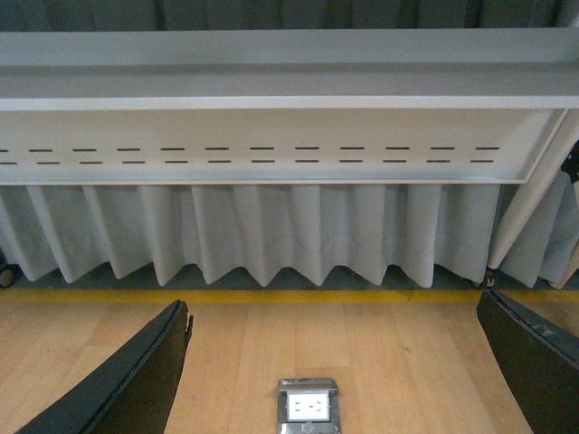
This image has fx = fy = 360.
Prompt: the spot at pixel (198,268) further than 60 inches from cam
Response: No.

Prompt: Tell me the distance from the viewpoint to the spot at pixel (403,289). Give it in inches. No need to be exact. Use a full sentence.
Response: From the lens, the spot at pixel (403,289) is about 36 inches away.

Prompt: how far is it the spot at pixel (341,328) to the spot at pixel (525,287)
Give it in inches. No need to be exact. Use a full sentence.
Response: The Euclidean distance from the spot at pixel (341,328) to the spot at pixel (525,287) measures 19 inches.

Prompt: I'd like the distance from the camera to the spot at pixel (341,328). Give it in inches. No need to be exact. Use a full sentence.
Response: The distance between the lens and the spot at pixel (341,328) is 32 inches.

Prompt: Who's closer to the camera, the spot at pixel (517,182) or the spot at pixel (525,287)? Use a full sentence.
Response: Between the spot at pixel (517,182) and the spot at pixel (525,287), the one that comes first in depth is the spot at pixel (517,182).

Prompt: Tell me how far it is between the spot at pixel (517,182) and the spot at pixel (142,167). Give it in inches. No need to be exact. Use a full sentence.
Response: The segment joining the spot at pixel (517,182) and the spot at pixel (142,167) has a length of 31 inches.

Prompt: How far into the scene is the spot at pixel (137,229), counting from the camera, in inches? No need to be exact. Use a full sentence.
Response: Measured from the camera, the spot at pixel (137,229) is 36 inches away.

